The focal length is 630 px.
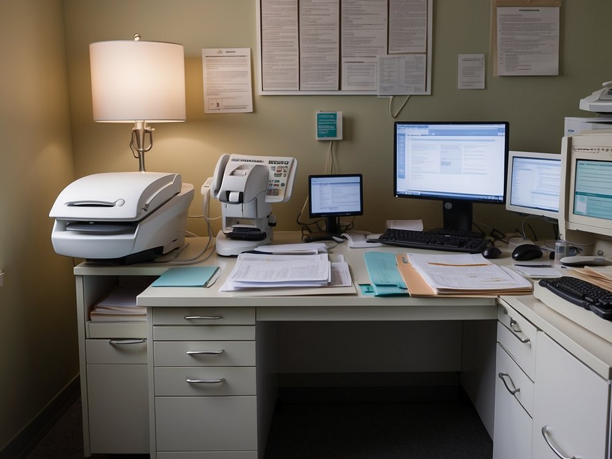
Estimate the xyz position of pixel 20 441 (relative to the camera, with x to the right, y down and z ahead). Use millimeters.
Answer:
(-1045, 777, 2364)

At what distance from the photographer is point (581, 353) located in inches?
53.5

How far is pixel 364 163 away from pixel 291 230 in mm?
455

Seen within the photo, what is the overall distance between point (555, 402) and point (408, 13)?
1.82 meters

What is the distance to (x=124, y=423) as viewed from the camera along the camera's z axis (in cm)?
226

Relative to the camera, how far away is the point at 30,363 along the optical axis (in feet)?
8.08

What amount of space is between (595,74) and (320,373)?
1823 mm

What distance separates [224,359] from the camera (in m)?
2.05

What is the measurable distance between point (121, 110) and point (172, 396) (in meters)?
1.11

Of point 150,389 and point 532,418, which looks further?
point 150,389

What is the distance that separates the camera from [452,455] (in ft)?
7.73

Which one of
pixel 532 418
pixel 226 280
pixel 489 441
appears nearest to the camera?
pixel 532 418

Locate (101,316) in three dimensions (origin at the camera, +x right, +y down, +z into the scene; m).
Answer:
(-0.72, 0.30, 2.24)

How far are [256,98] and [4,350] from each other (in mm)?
1416

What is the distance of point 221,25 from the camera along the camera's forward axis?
108 inches

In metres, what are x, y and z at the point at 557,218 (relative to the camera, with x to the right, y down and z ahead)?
(0.93, -0.04, 2.28)

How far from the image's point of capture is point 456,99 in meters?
2.76

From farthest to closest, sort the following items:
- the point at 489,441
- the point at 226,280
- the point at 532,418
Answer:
the point at 489,441 → the point at 226,280 → the point at 532,418

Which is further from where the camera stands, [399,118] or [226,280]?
[399,118]

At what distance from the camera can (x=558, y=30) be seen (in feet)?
8.84

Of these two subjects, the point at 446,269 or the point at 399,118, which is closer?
the point at 446,269

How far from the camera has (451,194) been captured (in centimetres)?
257

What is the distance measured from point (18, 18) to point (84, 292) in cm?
107
